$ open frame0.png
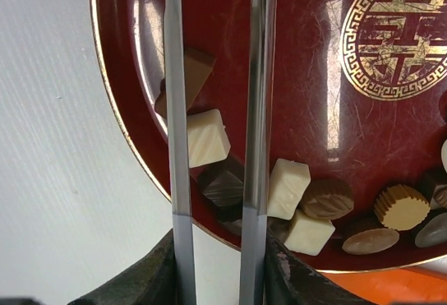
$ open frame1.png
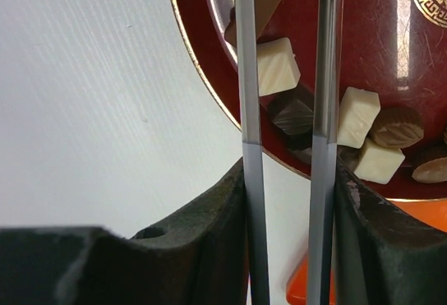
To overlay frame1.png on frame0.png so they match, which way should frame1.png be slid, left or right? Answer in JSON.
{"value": "left"}
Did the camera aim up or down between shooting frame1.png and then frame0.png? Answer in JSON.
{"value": "up"}
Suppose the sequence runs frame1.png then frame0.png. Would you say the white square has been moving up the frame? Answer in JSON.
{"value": "no"}
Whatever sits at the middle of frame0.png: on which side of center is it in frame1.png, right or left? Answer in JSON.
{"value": "right"}
